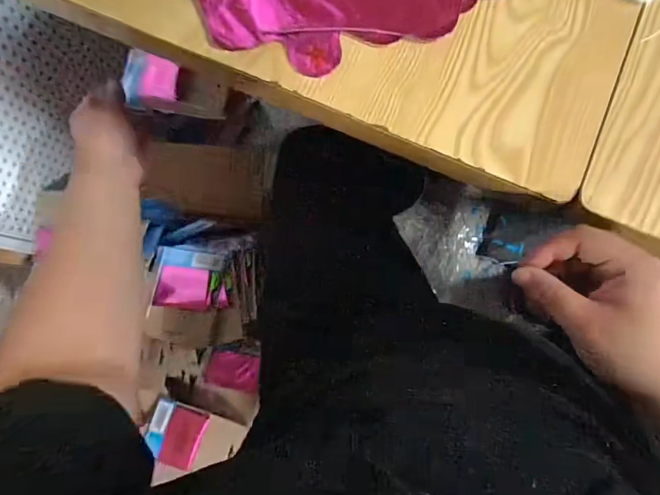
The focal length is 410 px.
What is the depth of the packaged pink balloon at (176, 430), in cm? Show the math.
Opposite edges: (184, 405), (162, 464)
Actual span ≈ 10.3 cm
Apparent span = √((184 - 162)² + (464 - 405)²) = 63 px
Depth = focal length · actual span / apparent span = 410 · 10.3 / 63 = 67.0 cm
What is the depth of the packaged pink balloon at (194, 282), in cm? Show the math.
Opposite edges: (153, 290), (226, 289)
Actual span ≈ 12.0 cm
Apparent span = √((226 - 153)² + (290 - 289)²) = 73 px
Depth = focal length · actual span / apparent span = 410 · 12.0 / 73 = 67.4 cm
